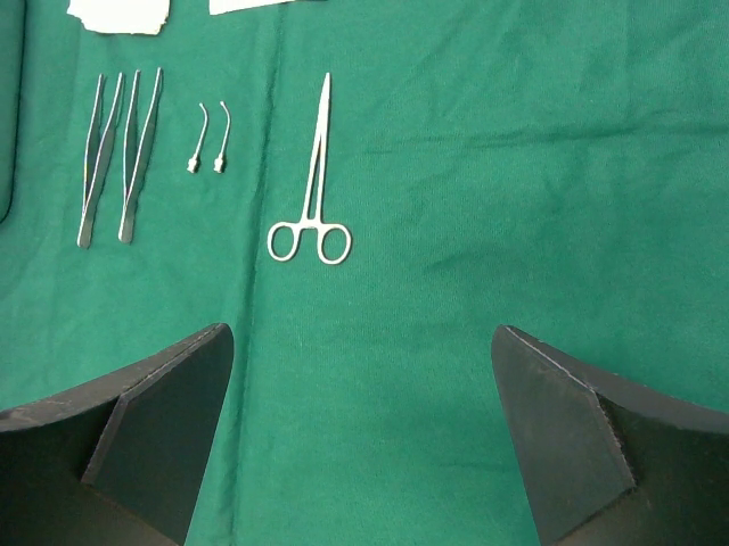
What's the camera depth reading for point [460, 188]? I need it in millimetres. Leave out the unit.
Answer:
263
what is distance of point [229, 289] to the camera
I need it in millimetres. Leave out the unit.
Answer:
301
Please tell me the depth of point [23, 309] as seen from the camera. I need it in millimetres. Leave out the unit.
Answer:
354
